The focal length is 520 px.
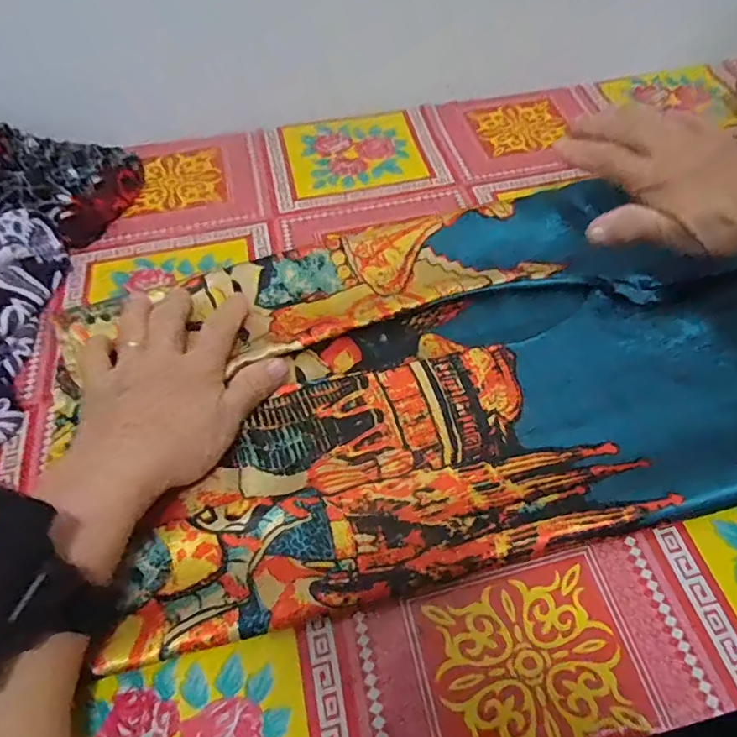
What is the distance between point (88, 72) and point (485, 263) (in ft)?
2.050

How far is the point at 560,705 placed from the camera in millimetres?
201

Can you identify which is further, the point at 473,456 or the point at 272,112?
the point at 272,112

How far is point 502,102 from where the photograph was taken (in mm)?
542

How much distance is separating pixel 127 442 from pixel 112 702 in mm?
121

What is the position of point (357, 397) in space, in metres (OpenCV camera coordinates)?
(-0.004, 0.020, 0.319)

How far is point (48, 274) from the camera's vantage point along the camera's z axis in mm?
420

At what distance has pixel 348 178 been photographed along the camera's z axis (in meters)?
0.484

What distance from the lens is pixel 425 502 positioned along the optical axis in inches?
10.64

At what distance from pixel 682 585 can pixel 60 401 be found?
0.372 metres

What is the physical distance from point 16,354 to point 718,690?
45.0 cm

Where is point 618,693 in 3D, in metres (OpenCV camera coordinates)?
(0.113, 0.147, 0.200)

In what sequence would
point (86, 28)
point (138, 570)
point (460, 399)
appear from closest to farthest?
point (138, 570), point (460, 399), point (86, 28)

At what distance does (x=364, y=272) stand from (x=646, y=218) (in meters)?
0.185

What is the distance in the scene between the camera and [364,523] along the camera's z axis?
0.266m

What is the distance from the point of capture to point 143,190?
49.3 centimetres

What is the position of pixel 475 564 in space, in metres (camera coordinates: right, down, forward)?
(0.053, 0.097, 0.236)

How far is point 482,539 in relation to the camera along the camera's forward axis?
9.58 inches

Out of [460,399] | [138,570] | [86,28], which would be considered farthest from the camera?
[86,28]

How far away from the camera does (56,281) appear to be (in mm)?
420

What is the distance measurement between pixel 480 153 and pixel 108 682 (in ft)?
1.555

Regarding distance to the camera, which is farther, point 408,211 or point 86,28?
point 86,28

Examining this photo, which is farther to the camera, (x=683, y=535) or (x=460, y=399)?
(x=460, y=399)
